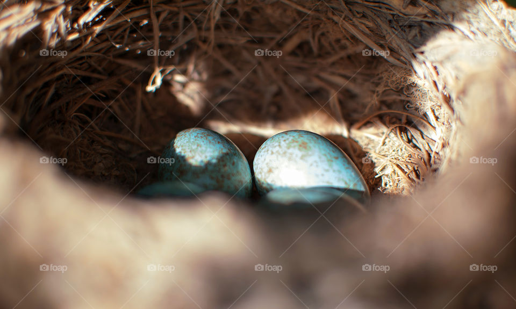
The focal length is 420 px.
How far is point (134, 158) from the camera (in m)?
0.12
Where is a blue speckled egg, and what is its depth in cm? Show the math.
Position in the image: (304, 164)
Edge pixels: (255, 158), (359, 172)
Size in pixels = sqrt((359 - 255)**2 + (172 - 158)**2) = 105 px
Real size ~ 2.6 cm
Distance from the camera = focal length * real size / size in pixels = 420 * 2.6 / 105 = 10.4 cm
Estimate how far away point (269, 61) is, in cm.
13.7
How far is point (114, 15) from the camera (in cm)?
10.4
